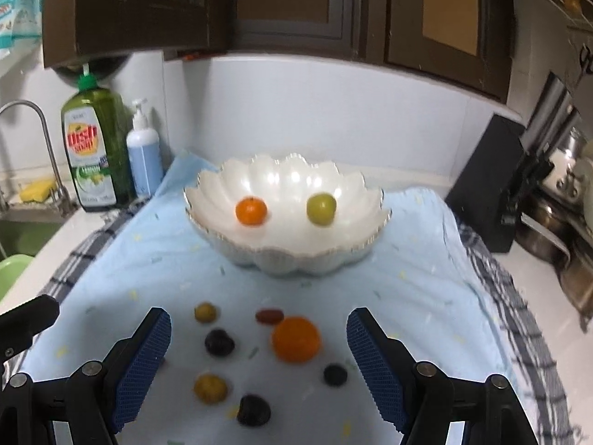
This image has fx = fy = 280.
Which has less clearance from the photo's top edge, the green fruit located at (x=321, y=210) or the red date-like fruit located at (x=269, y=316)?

the green fruit

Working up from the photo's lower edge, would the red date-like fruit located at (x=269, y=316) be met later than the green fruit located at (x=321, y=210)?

no

